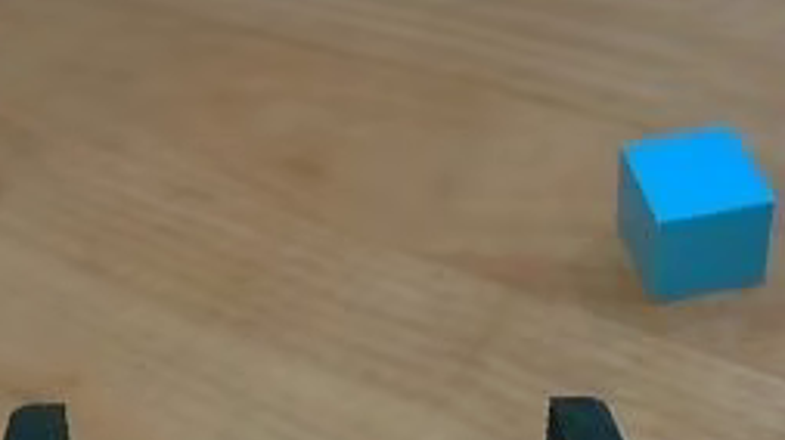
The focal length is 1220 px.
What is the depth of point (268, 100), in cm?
41.5
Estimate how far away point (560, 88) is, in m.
0.393
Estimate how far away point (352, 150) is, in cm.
38.7
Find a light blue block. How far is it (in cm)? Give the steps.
Pixel: (696, 199)
Endpoints: (683, 134), (710, 290)
Size in pixels = sqrt((710 - 683)^2 + (290 - 134)^2) = 158 px
Real size ≈ 4.1 cm
Distance = focal length * real size / size in pixels = 1220 * 4.1 / 158 = 31.7 cm
